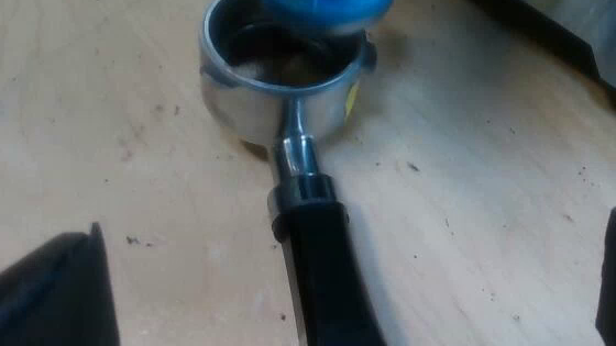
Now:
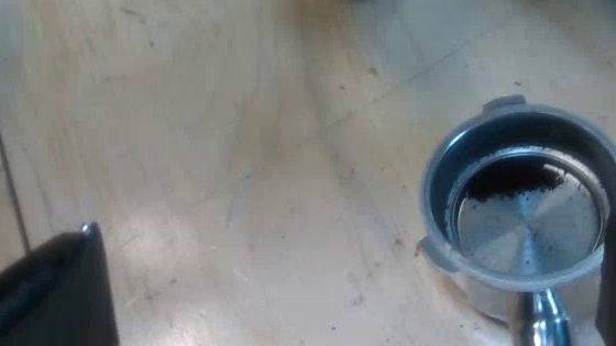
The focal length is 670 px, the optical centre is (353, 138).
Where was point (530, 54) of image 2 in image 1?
out of view
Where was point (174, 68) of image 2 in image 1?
out of view
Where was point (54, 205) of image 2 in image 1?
out of view
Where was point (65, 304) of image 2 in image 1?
on the gripper
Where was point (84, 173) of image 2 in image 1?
out of view
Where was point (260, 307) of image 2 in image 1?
[36, 178]
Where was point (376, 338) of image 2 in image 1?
[146, 181]
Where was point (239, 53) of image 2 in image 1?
out of view
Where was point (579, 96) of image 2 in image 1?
out of view
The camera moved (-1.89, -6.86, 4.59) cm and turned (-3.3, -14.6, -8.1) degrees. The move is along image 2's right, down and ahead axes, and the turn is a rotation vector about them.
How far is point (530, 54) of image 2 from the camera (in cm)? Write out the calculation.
Same point in image 1: out of view, so can't triangulate
Estimated depth ~ 25.6 cm
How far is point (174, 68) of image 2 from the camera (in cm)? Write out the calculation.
Same point in image 1: out of view, so can't triangulate
Estimated depth ~ 28.3 cm
